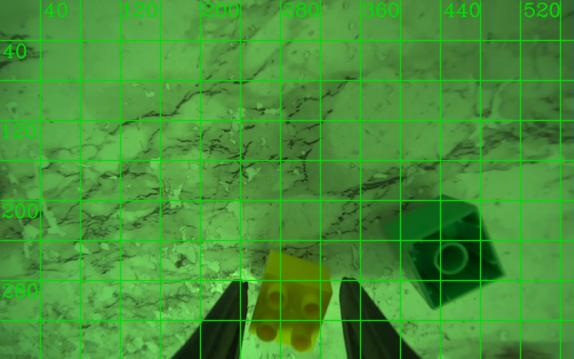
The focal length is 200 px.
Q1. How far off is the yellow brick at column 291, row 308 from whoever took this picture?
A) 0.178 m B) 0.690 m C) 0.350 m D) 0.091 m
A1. D

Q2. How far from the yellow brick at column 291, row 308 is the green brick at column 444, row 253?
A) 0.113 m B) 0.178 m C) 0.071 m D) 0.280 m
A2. C

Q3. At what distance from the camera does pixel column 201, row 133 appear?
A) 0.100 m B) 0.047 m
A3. A

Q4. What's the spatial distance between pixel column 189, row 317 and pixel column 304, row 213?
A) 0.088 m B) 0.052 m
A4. A

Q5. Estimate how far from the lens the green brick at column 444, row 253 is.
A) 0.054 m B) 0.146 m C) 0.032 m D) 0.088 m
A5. D

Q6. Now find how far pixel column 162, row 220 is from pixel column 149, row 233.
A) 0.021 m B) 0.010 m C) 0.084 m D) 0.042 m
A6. B

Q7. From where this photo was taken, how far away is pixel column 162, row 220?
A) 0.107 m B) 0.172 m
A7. A

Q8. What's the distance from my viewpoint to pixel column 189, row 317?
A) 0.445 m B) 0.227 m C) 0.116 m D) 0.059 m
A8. C

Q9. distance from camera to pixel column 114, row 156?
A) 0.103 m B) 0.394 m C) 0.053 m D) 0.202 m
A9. A

